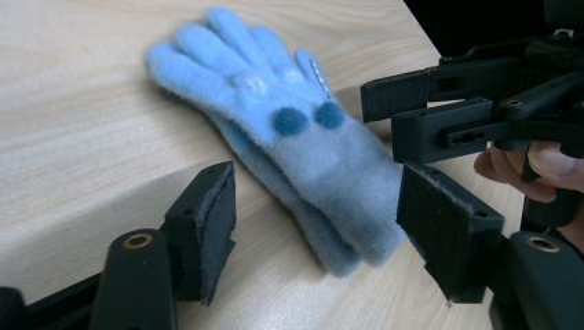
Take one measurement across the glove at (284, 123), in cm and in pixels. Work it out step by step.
True span ≈ 12.6 cm
Opposite edges: (194, 25), (395, 245)
Apparent span = √((395 - 194)² + (245 - 25)²) = 298 px
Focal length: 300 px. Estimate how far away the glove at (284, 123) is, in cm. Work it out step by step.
Depth = focal length · true span / apparent span = 300 · 12.6 / 298 = 12.7 cm
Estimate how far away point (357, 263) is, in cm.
12.4
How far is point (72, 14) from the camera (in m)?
0.112
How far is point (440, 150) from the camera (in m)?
0.131
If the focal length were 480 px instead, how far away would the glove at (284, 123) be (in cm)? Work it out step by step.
Depth = focal length · true span / apparent span = 480 · 12.6 / 298 = 20.3 cm
